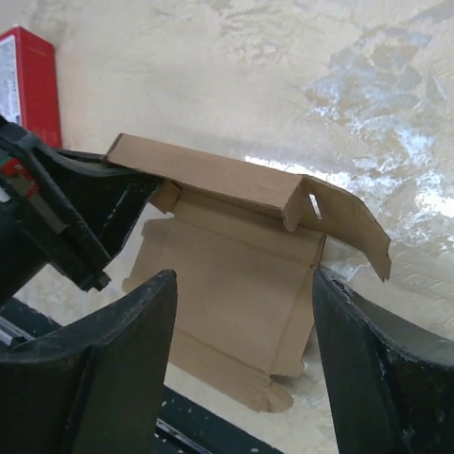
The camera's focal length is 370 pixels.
<question>Lateral offset, tool tip to the thin brown cardboard paper box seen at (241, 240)? [centimeters] Reply in plain English.</question>
<answer>Lining my fingers up with the thin brown cardboard paper box takes a sideways move of 0.2 cm to the left.</answer>
<question>If we only count the gripper's forward direction, how far is the thin brown cardboard paper box from the fingertips? [centimeters] Reply in plain English.</question>
<answer>For the fingertips to be even with the thin brown cardboard paper box, the arm must advance 9.3 cm.</answer>
